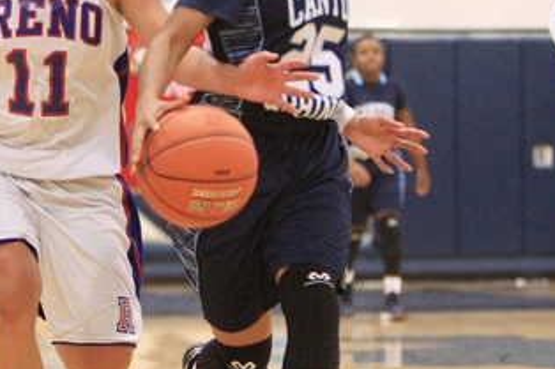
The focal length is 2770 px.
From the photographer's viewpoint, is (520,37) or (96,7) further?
(520,37)

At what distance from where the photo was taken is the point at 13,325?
677 cm

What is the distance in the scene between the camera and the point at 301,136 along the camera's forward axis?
7143 millimetres

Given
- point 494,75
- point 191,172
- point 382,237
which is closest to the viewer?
point 191,172

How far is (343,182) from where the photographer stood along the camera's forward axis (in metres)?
7.21

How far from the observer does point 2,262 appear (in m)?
6.77

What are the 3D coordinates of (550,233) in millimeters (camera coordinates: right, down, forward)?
(2493, 452, 25344)

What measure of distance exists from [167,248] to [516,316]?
6.33m

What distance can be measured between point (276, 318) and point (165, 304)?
1.72 metres

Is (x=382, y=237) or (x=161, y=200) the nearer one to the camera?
(x=161, y=200)

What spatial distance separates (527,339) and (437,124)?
9.32 m

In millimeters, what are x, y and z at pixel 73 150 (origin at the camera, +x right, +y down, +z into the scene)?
(-532, -88, 7233)

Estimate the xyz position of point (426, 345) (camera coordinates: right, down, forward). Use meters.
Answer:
(0.83, 0.89, 15.38)

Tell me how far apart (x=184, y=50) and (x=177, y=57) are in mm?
47

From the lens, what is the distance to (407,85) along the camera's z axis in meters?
24.9

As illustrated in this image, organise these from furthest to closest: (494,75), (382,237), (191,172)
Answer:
(494,75) > (382,237) > (191,172)

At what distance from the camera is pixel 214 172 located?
640 cm

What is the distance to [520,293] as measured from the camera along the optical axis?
2278 cm

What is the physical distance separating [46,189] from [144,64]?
2.19 ft

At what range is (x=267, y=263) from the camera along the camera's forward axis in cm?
699

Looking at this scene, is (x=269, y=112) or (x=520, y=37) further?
(x=520, y=37)

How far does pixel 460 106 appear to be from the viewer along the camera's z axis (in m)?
25.1

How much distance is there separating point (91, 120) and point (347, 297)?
484 inches
